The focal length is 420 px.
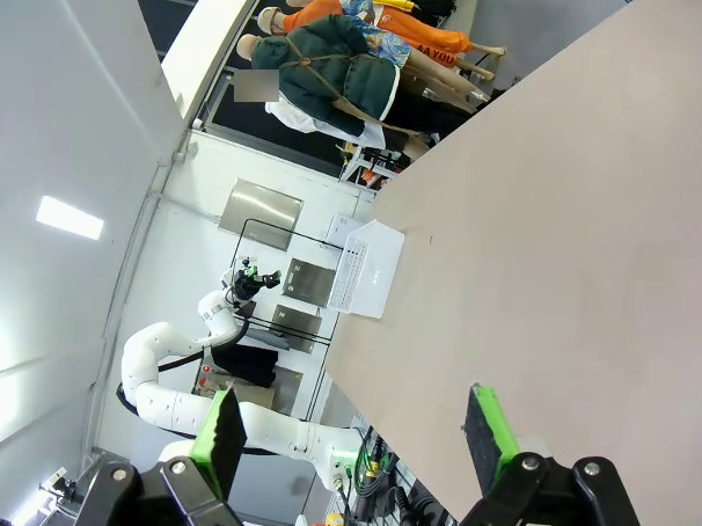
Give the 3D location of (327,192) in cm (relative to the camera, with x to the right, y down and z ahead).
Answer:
(-25.2, -74.4, 443.2)

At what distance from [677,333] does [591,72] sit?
325mm

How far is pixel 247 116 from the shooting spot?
418.9 cm

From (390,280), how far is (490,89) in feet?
8.103

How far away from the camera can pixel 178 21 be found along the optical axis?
11.554 ft

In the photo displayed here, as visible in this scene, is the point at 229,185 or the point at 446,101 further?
the point at 229,185

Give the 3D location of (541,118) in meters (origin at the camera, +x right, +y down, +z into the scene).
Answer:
(0.248, -0.189, 0.490)

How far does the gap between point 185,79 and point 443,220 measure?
375.6cm

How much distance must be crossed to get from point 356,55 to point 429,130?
0.575 metres

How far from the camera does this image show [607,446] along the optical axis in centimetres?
25.2

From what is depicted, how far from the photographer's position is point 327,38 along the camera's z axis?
202.5 centimetres

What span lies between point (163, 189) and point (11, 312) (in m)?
2.362

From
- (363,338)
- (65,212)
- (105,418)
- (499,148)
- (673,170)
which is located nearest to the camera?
(673,170)

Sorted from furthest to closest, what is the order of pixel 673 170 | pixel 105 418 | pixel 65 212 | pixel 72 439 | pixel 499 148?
pixel 105 418
pixel 72 439
pixel 65 212
pixel 499 148
pixel 673 170

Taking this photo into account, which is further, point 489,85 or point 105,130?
point 489,85

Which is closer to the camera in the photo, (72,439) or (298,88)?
(298,88)

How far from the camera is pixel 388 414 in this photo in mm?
676

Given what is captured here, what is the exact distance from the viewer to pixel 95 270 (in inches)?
120.56

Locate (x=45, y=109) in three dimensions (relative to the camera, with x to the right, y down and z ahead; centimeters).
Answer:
(-161.5, -82.9, 171.4)

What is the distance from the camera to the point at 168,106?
3.396m

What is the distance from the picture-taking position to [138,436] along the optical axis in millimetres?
3837

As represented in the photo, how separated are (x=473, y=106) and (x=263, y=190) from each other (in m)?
2.485

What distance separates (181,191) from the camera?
4.074 m
